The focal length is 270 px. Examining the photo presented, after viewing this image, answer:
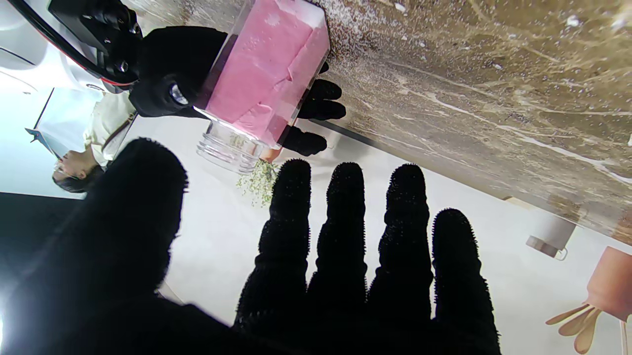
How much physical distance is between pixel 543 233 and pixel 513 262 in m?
0.07

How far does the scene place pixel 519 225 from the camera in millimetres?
504

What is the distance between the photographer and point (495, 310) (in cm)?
49.6

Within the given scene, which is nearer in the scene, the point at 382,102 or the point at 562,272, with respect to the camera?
the point at 382,102

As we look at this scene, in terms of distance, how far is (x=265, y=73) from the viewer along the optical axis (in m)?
0.19

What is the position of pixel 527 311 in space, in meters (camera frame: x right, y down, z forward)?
(0.371, 0.233, 0.478)

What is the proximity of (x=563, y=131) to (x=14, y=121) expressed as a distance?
3.64 m

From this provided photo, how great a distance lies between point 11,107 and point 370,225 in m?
3.31

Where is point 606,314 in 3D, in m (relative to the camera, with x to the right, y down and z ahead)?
(0.477, 0.222, 0.437)

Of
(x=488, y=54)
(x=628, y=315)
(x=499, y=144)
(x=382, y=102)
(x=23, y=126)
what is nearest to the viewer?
(x=488, y=54)

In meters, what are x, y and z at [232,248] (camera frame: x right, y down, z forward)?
(-0.237, 0.181, 0.735)

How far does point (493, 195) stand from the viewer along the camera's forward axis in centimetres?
51.4

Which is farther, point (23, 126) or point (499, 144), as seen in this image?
point (23, 126)

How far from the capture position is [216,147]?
206 mm

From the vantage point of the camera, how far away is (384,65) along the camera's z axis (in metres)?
0.22

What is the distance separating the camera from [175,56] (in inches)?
9.11

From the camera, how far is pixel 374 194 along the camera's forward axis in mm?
618

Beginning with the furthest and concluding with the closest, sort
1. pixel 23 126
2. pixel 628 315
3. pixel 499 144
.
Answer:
pixel 23 126 > pixel 628 315 > pixel 499 144

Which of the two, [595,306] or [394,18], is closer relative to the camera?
[394,18]

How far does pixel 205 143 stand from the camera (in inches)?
8.16

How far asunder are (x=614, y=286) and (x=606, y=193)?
0.34 metres

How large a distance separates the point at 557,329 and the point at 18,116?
3696 mm

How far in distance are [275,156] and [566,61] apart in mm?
642
